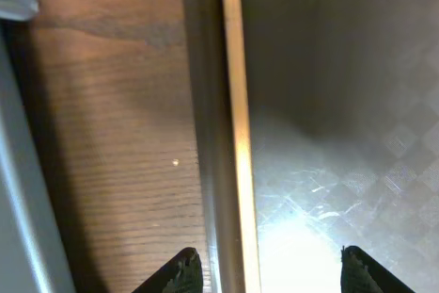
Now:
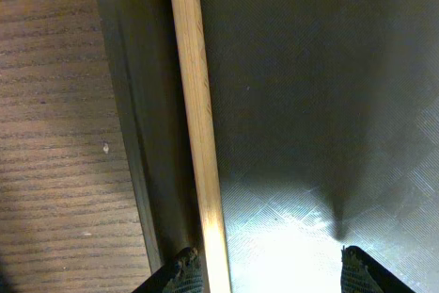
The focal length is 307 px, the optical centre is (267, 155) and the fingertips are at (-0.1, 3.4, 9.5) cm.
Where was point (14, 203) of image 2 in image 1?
[107, 203]
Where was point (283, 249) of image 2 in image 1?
[296, 235]
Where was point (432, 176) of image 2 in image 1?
[398, 179]
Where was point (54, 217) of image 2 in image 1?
[134, 212]
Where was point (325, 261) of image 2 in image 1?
[327, 244]
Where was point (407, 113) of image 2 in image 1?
[377, 136]
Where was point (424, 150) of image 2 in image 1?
[391, 161]
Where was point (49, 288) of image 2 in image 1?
[122, 269]
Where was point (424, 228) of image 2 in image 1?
[397, 218]
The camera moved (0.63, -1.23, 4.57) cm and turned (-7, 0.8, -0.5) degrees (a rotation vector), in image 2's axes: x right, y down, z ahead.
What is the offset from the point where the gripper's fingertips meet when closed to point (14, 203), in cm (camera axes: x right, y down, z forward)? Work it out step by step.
Match in image 1: (107, 203)
Lens distortion: small
Corrected for the turn = (107, 203) rotated by (7, -0.8, 0.5) degrees = (103, 164)
Shift in x = 103 - 14 = 89 px
Pixels from centre = 103 - 267 = -164 px
Depth = (focal length * move right - pixels from centre * move ahead) / shift = (307 * 0.63 - (-164) * 4.57) / 89 = (193.41 - (-749.48)) / 89 = 942.89 / 89 = 10.6 cm
Right of the camera ~ -8.9 cm
Down from the camera ~ 1.7 cm
Offset = (right, down, depth) - fingertips = (-8.9, 1.7, 10.6) - (-0.1, 3.4, 9.5) = (-8.8, -1.7, 1.1) cm
Would closing now pinch that exact spot? no
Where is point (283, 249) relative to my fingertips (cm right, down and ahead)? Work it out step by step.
Match in image 1: (296, 235)
Lens distortion: small
Corrected for the turn = (296, 235) rotated by (7, -0.8, 0.5) degrees = (291, 196)
Shift in y = 196 - 249 = -53 px
Pixels from centre = 196 - 155 = 41 px
Depth = (focal length * move down - pixels from centre * move ahead) / shift = (307 * (-1.23) - 41 * 4.57) / (-53) = (-377.61 - 187.37) / (-53) = -564.98 / (-53) = 10.7 cm
Right of the camera = (x - centre x) * depth / focal length = (283 - 267) * 10.7 / 307 = 0.6 cm
Down from the camera = (y - centre y) * depth / focal length = (249 - 155) * 10.7 / 307 = 3.3 cm
Offset = (right, down, depth) - fingertips = (0.6, 3.3, 10.7) - (-0.1, 3.4, 9.5) = (0.7, -0.1, 1.2) cm
Would closing now pinch that exact spot? maybe
